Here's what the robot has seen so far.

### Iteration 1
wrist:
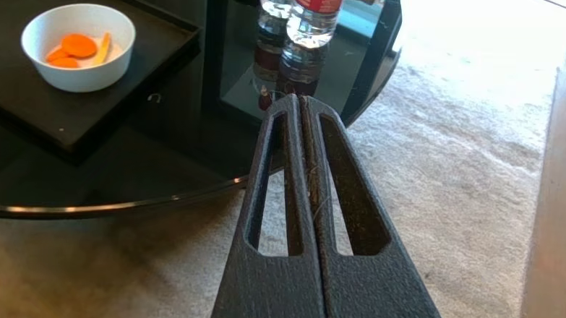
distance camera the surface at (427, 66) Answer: 1.366 m

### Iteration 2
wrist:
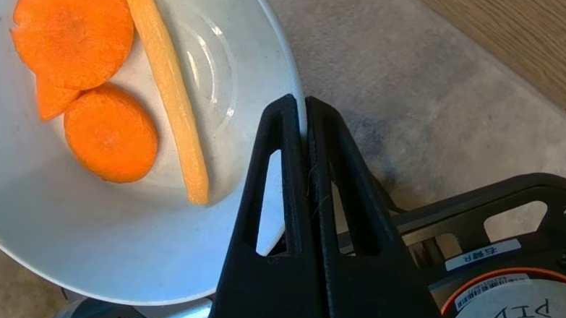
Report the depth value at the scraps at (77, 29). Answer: 0.142 m
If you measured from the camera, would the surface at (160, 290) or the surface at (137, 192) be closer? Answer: The surface at (160, 290)

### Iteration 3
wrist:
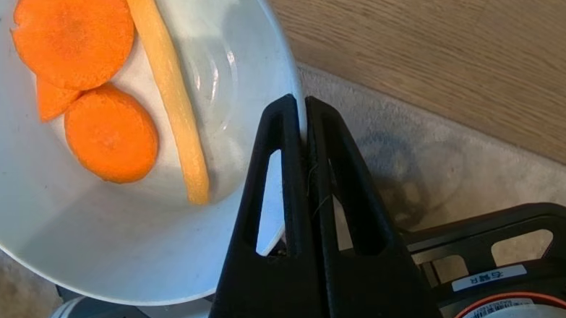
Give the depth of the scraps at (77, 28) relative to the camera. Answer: 0.149 m

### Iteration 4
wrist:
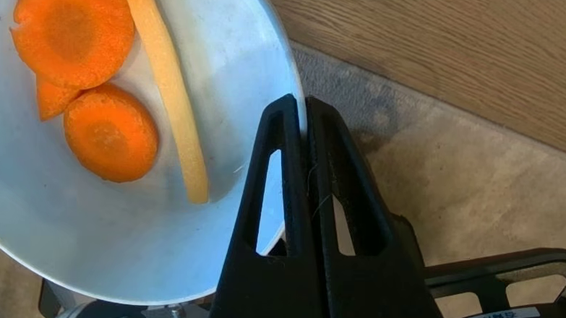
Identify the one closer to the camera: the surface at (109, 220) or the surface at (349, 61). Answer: The surface at (109, 220)
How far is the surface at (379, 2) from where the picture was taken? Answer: 0.664 m

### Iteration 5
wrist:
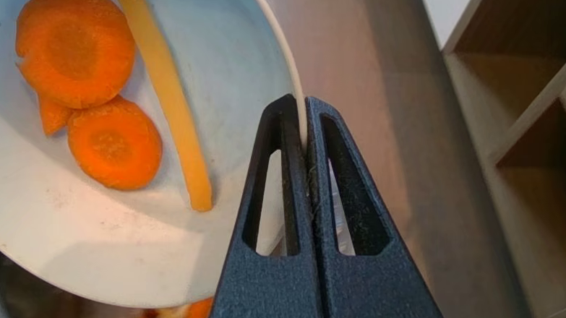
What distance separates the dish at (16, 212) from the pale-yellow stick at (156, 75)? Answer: 0.069 m
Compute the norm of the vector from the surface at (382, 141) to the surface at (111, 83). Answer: 0.576 m
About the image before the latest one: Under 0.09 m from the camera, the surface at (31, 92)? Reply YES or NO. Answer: NO
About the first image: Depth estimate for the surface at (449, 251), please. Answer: 0.992 m
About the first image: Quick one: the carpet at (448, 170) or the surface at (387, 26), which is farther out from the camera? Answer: The carpet at (448, 170)
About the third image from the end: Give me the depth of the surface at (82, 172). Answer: 0.173 m
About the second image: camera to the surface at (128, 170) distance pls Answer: 0.163 m
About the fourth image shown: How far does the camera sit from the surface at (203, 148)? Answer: 0.166 m
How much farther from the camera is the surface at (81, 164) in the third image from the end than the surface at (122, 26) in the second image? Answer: 0.032 m
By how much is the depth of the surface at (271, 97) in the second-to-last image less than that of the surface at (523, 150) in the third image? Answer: 0.634 m
